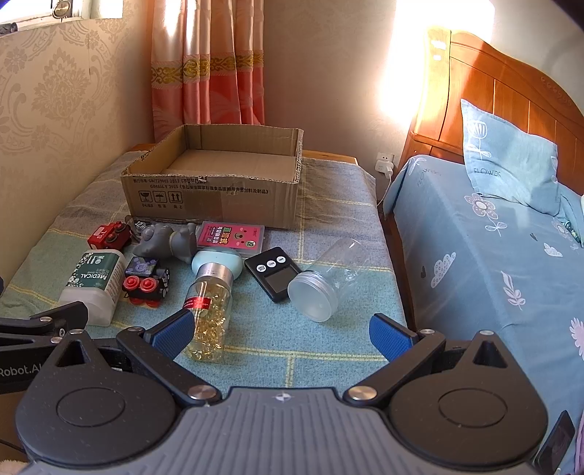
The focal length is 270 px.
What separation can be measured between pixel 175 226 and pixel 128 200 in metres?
0.09

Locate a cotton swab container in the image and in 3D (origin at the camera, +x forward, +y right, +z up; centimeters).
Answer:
[93, 281], at (23.7, -20.0, -3.3)

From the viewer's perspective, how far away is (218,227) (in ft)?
1.19

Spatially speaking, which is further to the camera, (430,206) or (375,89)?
(375,89)

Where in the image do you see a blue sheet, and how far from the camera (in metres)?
[493, 256], 0.556 metres

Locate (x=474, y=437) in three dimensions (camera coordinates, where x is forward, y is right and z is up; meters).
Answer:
(0.034, 0.039, -0.038)

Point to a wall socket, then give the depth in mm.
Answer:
(385, 164), 1230 mm

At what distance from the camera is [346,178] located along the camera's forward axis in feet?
1.70

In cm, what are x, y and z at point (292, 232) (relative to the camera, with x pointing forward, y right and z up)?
(38.3, 1.4, 2.5)

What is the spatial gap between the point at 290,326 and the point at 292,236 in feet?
0.47

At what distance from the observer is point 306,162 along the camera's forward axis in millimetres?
553

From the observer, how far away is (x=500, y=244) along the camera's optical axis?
23.47 inches

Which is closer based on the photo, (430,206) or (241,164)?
(241,164)

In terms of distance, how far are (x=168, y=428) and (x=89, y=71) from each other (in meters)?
0.64

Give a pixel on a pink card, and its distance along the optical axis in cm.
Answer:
(232, 238), 34.9 cm

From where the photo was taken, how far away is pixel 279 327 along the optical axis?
272 mm

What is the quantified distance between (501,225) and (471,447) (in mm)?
937

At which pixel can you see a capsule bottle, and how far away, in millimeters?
(210, 311), 235 millimeters

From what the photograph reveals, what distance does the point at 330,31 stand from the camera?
86.6 cm

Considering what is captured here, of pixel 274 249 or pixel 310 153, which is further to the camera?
pixel 310 153

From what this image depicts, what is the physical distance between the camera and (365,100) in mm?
1068

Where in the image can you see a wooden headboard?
(511,88)

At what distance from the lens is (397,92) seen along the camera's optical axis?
3.348 ft
